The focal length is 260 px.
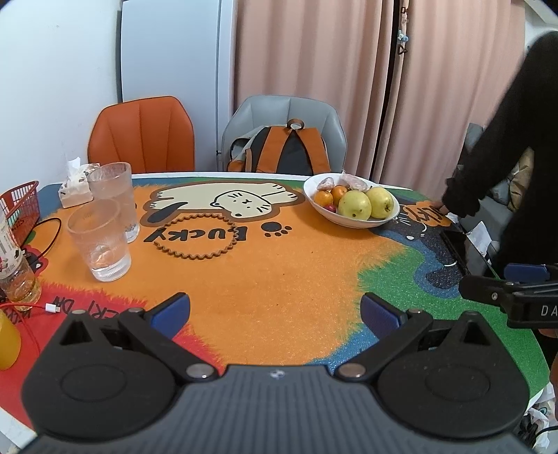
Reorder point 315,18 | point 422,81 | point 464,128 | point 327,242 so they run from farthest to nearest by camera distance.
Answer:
point 464,128 > point 422,81 > point 315,18 > point 327,242

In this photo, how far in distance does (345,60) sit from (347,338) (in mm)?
1630

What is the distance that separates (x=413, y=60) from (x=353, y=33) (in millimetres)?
452

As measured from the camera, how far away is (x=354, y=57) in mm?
1323

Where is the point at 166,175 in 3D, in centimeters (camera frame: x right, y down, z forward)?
(-28.6, -14.7, 62.6)

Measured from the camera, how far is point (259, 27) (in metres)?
1.199

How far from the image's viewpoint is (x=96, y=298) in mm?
295

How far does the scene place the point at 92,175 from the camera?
333mm

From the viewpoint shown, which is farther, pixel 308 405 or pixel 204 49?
pixel 204 49

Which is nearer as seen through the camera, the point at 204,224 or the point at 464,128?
the point at 204,224

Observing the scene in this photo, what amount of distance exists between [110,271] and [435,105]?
2.061 meters

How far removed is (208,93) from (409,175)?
1.567m

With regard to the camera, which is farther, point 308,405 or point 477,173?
point 477,173

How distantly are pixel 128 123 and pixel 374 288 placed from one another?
3.668ft

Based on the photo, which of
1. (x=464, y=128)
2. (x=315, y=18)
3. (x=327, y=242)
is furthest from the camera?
(x=464, y=128)

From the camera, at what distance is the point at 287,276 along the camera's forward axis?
0.370 m

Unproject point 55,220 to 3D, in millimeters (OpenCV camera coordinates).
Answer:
(-497, -26, 428)

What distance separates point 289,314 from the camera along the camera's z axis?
1.037ft

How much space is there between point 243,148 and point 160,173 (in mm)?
349

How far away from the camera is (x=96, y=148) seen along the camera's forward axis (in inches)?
32.93

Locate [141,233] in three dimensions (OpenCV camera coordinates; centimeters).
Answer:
(-24.2, 0.3, 42.1)

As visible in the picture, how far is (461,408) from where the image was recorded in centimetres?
3.7

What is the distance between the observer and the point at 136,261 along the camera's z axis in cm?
36.5
